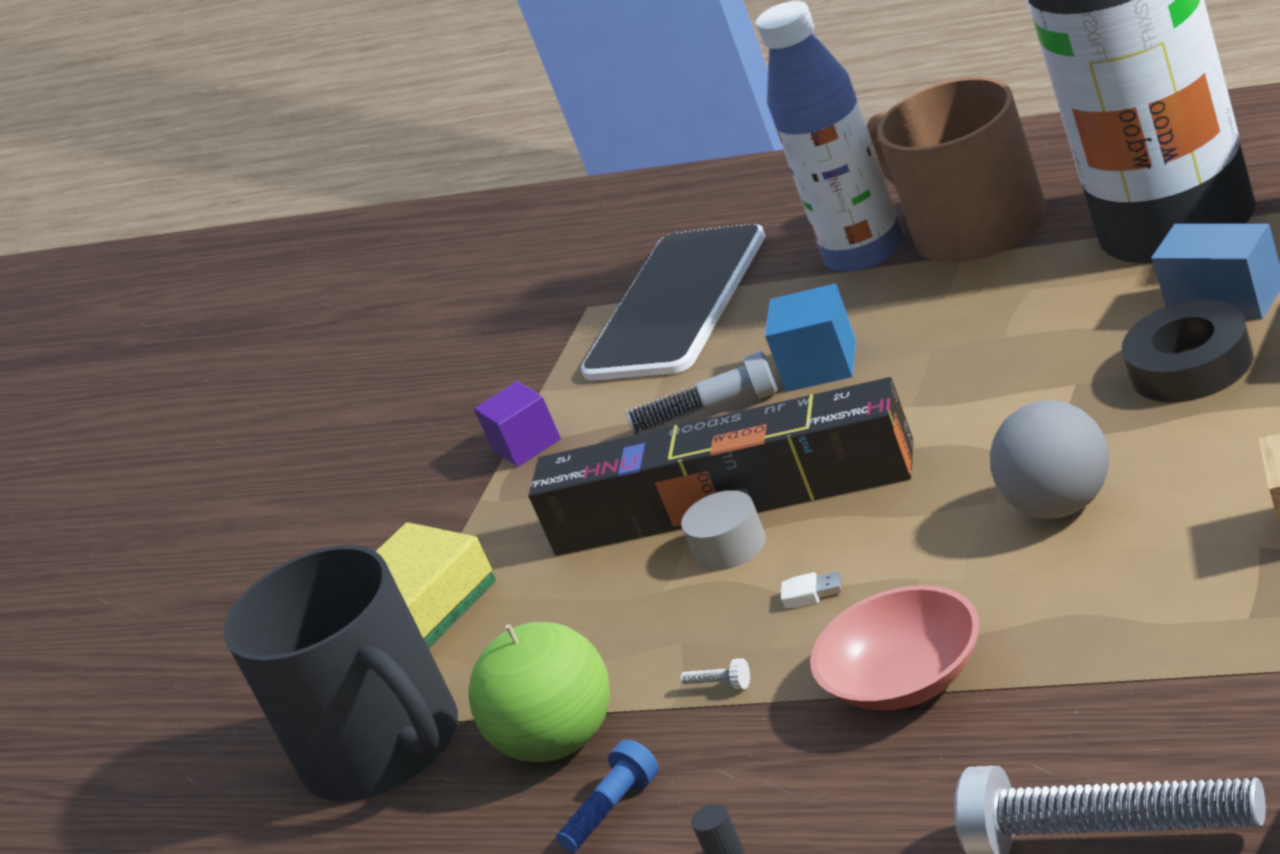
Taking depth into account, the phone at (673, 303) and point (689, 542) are 0.26 m apart.
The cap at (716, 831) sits 1.14 m from the camera.
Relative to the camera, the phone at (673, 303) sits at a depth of 1.57 m.
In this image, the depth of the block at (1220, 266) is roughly 1.35 m.
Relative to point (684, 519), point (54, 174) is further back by 2.59 m.
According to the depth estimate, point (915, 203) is 1.50 m from the camera.
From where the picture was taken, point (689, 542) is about 1.34 m away.
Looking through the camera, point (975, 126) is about 1.54 m away.
